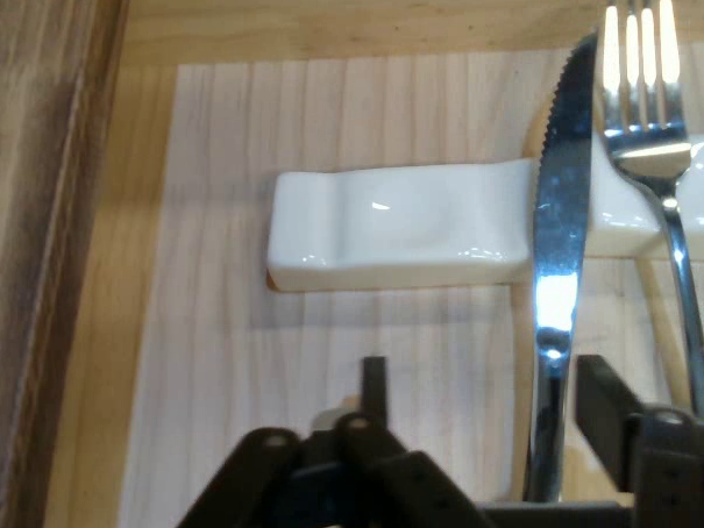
> how about the point at (x=210, y=38), is it farther than 20 inches from the camera
no
> What's the depth to the point at (x=1, y=234)? Report lengths in inches.
6.4 inches
> What depth would a depth sensor at the camera report for the point at (x=403, y=214)? Report lengths in inches.
10.2 inches
> How much distance separates the camera from the point at (x=164, y=477)? Report lengths in inches.
10.0 inches
